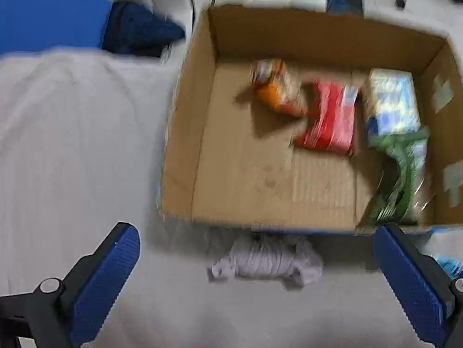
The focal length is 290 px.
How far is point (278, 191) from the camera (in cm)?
27.9
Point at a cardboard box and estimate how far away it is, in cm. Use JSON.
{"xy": [233, 167], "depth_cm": 28.8}
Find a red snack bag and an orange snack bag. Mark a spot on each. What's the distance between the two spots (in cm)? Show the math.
Red snack bag: pixel (329, 131), depth ≈ 28.7 cm
Orange snack bag: pixel (275, 87), depth ≈ 29.7 cm
Gap across the image ≈ 7.2 cm
Depth gap = 29.7 − 28.7 = 1.0 cm
Straight-line distance = √(gap across the image² + depth gap²) = √(7.2² + 1.0²) = 7.3 cm
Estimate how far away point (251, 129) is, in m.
0.304
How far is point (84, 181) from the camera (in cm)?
26.6
